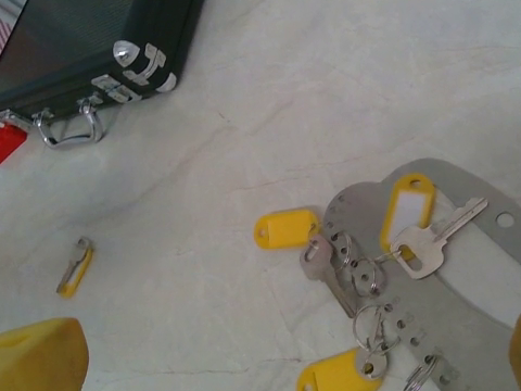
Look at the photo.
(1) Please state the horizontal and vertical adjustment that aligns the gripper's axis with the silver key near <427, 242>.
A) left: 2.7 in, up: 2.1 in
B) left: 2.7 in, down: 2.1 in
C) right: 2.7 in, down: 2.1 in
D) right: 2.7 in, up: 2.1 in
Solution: C)
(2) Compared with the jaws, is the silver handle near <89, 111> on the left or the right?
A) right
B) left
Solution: B)
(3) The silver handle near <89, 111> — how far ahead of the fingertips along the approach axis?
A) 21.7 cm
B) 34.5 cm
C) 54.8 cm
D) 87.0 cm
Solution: B)
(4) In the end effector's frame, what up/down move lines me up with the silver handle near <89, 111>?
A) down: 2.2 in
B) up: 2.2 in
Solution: A)
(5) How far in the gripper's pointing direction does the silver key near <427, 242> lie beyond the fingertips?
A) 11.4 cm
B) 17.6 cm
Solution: A)
